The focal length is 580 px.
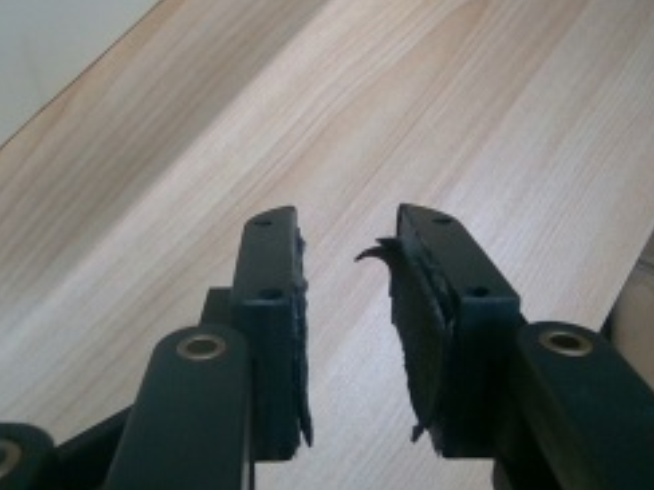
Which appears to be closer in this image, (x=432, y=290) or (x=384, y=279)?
(x=432, y=290)

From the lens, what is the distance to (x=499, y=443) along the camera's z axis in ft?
0.26

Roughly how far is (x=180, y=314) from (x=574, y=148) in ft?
0.59

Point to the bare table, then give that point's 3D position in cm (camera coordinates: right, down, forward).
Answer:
(140, 212), at (-6.3, -1.1, 19.4)

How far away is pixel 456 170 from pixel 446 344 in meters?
0.16

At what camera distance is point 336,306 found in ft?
0.68

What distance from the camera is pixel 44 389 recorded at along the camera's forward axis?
0.562 ft

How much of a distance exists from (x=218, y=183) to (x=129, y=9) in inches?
2.54

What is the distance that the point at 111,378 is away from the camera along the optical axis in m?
0.18

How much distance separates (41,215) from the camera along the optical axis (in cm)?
18.4

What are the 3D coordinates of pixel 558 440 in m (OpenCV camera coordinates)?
(0.025, 0.021, 0.062)

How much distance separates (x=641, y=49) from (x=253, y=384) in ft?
0.93

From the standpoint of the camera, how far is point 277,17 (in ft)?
0.75

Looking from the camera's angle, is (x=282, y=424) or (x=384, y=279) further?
(x=384, y=279)

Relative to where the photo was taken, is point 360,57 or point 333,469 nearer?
point 333,469

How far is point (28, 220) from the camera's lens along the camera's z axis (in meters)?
0.18

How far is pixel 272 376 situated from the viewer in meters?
0.08

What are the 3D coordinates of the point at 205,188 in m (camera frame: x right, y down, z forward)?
(-0.043, -0.020, 0.202)
